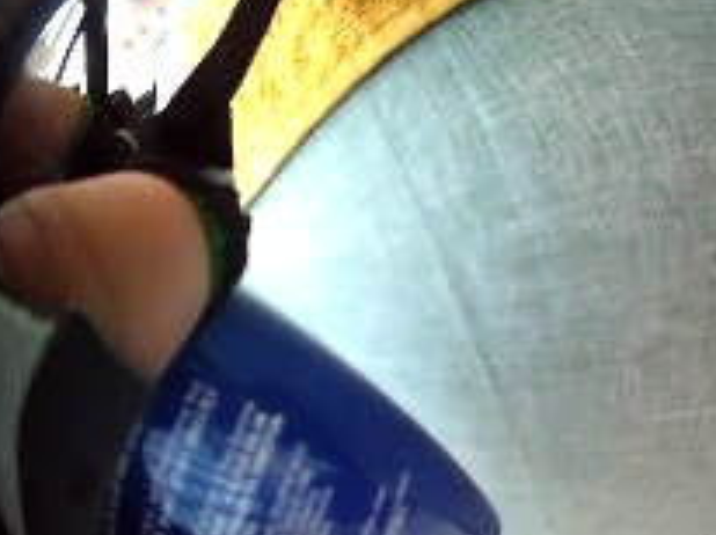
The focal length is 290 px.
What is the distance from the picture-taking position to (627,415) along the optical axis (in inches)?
2.34

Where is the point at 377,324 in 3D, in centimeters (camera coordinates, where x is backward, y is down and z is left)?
(-13.4, 2.7, -0.9)

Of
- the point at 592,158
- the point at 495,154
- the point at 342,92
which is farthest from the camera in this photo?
the point at 342,92

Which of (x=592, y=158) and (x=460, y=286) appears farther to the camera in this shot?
(x=460, y=286)

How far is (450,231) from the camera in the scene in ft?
0.306

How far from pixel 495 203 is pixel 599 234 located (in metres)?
0.033

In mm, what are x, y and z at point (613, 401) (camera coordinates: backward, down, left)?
(-64, 46, -88)

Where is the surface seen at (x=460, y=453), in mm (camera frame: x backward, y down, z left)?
(-127, 103, -53)

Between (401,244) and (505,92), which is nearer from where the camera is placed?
(505,92)

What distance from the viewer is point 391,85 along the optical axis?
0.295 ft

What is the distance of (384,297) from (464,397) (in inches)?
2.29

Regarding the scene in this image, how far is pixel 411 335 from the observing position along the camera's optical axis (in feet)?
0.396

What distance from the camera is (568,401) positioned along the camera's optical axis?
7.7 cm

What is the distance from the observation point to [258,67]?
5.05 inches

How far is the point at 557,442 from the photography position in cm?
8.4

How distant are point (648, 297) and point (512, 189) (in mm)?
53

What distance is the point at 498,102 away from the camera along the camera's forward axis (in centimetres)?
6.8

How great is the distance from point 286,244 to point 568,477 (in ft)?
0.647

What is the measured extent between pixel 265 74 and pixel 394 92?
83 mm

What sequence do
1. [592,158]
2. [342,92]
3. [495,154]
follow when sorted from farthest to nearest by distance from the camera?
[342,92] → [495,154] → [592,158]

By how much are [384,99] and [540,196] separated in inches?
2.56

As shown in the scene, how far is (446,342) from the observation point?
109 mm
